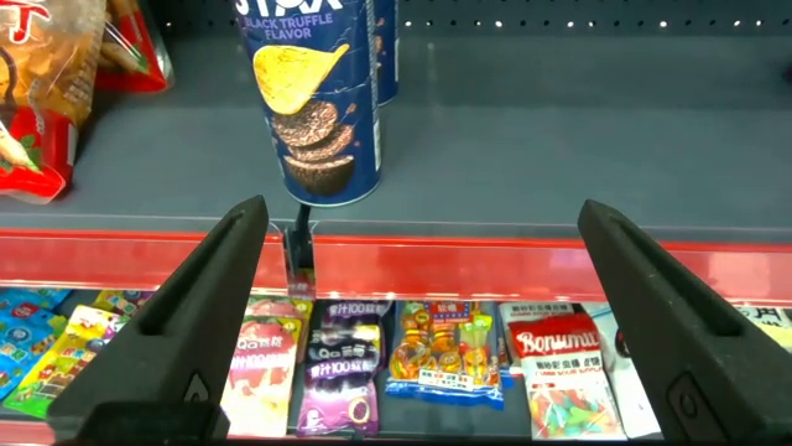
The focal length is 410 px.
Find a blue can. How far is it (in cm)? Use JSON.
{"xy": [306, 36], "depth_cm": 18.7}
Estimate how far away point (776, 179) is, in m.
0.27
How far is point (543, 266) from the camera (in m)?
0.24
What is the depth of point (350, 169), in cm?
24.3
